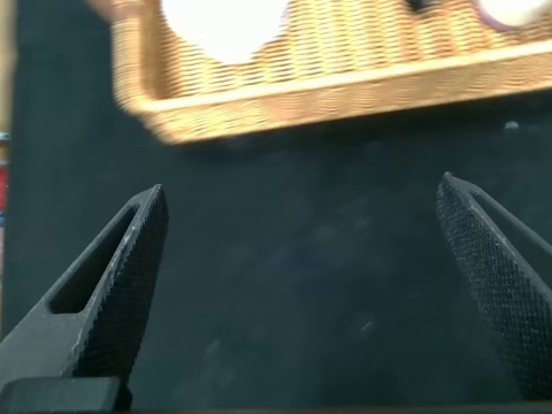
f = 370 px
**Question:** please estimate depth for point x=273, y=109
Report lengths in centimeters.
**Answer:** 31.0 cm

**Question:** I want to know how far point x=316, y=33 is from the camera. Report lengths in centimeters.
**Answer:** 35.0 cm

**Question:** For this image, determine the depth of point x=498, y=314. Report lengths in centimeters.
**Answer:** 9.1 cm

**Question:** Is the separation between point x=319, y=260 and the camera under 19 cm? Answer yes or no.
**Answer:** no

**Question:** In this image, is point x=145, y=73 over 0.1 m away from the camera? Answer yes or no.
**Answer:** yes

